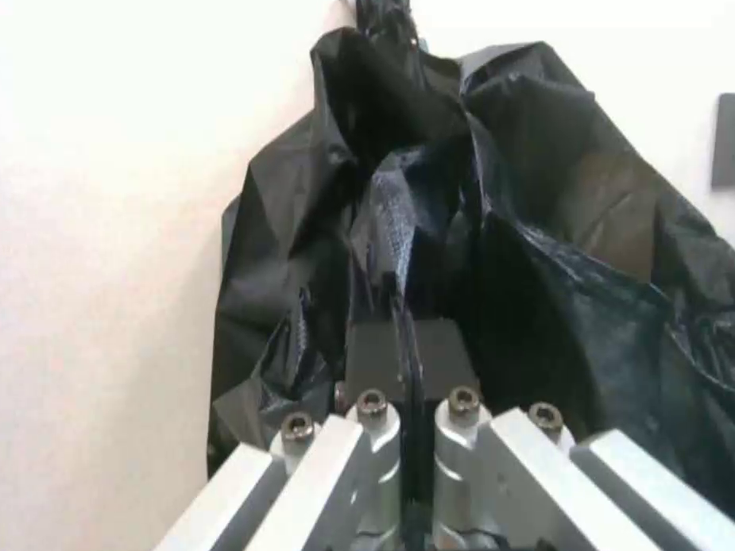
depth to pixel (720, 51): 17 inches
lens-to-pixel (181, 226) distance: 10 inches
camera-to-pixel (183, 169) distance: 10 inches
pixel (132, 364) distance from viewpoint: 10 inches
